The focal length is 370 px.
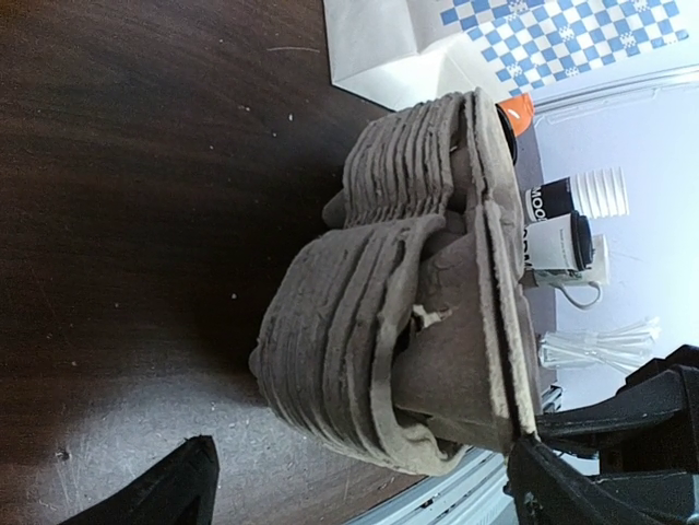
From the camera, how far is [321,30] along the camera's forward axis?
0.26 meters

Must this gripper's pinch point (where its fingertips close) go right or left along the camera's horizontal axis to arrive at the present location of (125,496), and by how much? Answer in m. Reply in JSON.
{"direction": "left", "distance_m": 0.051}

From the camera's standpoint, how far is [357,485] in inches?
9.67

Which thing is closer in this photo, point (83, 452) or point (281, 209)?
point (83, 452)

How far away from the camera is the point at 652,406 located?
11.1 centimetres

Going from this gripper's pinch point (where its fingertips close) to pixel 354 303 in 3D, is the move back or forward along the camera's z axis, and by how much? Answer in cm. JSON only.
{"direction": "forward", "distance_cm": 2.9}

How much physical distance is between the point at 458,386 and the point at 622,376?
839 millimetres

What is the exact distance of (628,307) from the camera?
26.99 inches

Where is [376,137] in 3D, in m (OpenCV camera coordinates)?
(0.008, -0.065, 0.168)

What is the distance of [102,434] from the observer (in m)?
0.13

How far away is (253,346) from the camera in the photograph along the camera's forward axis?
0.649ft

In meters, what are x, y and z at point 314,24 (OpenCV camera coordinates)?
(-0.038, -0.205, 0.255)

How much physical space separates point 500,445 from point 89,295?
17.2 cm

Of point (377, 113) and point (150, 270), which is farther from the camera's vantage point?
point (377, 113)

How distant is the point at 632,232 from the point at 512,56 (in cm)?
67.3

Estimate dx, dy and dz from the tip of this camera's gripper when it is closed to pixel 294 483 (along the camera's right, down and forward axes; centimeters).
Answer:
(-4.2, 8.2, 11.1)

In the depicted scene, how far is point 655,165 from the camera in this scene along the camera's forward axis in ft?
2.15

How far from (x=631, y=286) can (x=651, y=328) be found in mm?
275

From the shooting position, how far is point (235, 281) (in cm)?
19.3

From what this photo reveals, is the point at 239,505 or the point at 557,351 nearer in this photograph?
the point at 239,505

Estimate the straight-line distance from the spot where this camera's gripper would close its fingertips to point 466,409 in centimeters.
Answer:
3.3

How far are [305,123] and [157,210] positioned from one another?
12.5cm

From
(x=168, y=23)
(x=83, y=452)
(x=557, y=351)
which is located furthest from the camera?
(x=557, y=351)

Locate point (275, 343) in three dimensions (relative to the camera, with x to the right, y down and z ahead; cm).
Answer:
(-3.3, 2.8, 14.0)

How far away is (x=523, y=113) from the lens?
564 mm

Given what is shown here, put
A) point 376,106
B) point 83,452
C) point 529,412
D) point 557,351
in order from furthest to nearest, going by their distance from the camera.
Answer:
point 557,351
point 376,106
point 83,452
point 529,412

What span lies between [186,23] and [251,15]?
56 millimetres
